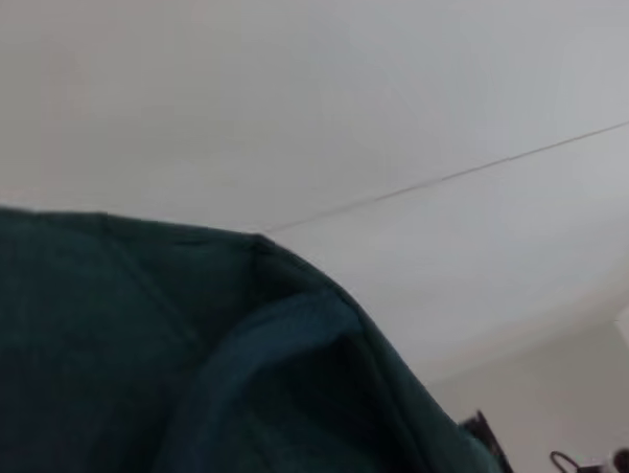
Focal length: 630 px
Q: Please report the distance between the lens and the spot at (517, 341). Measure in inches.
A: 64.6in
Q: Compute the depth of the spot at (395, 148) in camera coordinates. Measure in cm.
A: 61.1cm
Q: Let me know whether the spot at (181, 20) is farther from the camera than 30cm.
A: Yes
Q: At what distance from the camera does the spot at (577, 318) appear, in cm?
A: 164.1cm
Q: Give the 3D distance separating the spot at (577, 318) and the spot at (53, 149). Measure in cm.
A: 148.7cm
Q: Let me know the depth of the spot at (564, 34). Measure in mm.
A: 549mm
